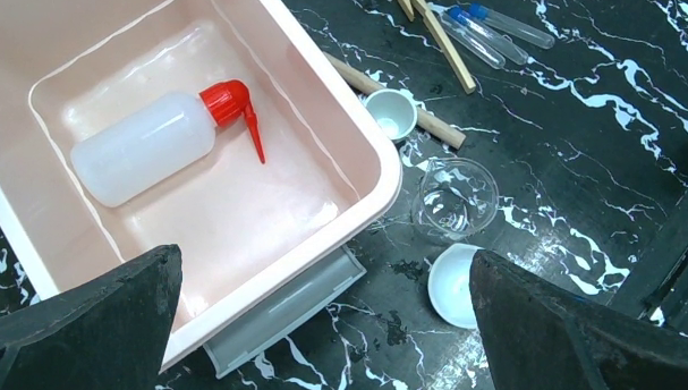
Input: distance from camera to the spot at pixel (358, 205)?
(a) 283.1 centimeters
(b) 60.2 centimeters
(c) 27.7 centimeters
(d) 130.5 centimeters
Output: (c)
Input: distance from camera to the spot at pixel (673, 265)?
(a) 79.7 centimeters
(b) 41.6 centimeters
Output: (b)
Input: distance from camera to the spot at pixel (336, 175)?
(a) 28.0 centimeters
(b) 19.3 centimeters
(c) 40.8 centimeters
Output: (c)
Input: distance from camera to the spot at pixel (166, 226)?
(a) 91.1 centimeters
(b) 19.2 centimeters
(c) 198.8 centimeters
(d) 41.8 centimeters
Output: (d)
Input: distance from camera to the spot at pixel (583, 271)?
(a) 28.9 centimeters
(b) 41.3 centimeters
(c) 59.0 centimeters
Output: (b)
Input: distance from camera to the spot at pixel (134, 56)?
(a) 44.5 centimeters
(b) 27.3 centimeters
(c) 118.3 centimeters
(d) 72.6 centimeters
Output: (a)
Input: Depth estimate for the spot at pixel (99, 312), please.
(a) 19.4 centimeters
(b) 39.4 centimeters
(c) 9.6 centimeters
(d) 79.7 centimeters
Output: (c)
